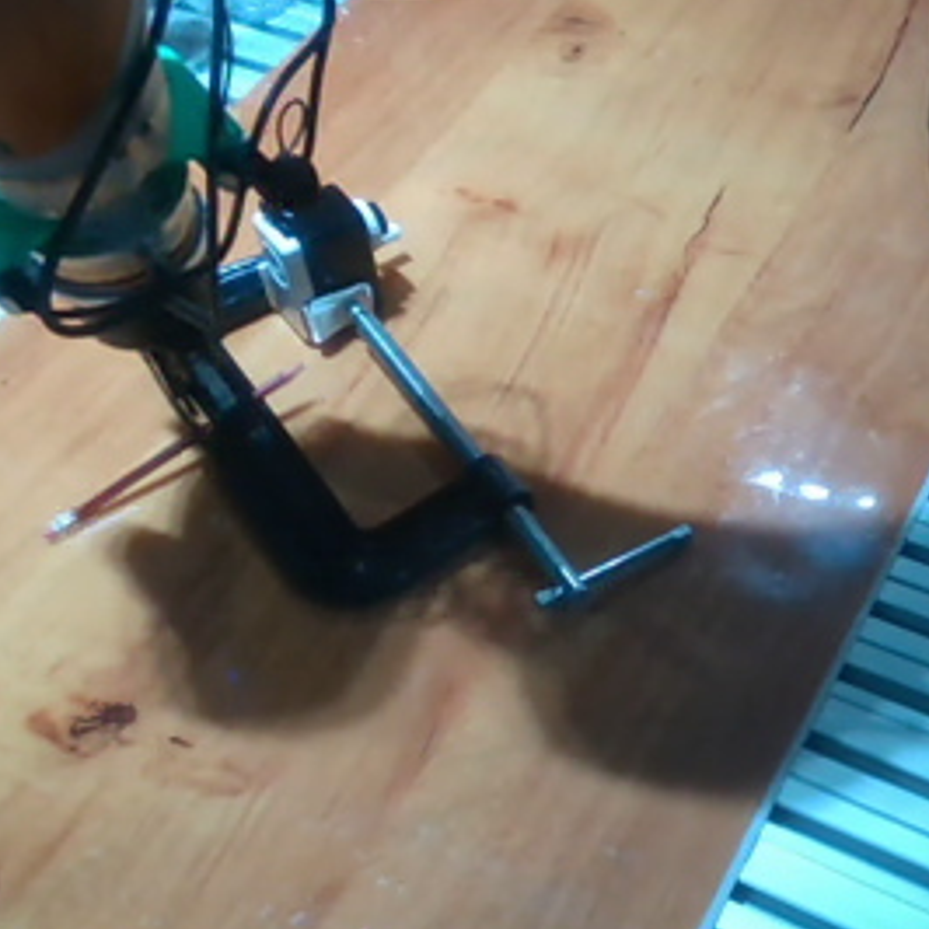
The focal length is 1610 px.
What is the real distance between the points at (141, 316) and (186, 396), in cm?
9.3
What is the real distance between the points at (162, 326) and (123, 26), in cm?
20.1
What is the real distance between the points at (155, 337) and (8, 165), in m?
0.154
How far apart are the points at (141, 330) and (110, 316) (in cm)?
1.7
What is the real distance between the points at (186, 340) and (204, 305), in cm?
2.1
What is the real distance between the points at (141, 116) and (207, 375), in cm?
18.5
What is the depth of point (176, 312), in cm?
82.4
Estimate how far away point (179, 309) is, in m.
0.824
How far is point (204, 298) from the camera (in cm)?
83.7
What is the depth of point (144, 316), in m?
0.814
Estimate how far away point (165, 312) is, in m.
0.820
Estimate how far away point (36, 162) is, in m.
0.691
